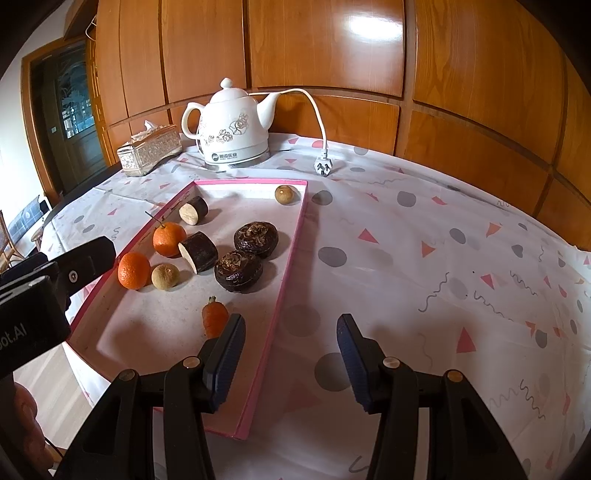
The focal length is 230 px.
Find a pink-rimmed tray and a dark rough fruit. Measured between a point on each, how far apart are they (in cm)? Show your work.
Pink-rimmed tray: pixel (144, 331), depth: about 16.7 cm
Dark rough fruit: pixel (257, 237), depth: about 22.1 cm
Gap across the image: about 13.1 cm
Depth gap = 22.1 - 16.7 = 5.4 cm
Distance = sqrt(gap across the image^2 + depth gap^2) = sqrt(13.1^2 + 5.4^2) = 14.2 cm
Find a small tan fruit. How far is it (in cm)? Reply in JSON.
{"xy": [165, 276], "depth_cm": 19.0}
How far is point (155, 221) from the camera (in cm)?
25.5
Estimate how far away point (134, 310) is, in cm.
18.2
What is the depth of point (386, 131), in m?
0.396
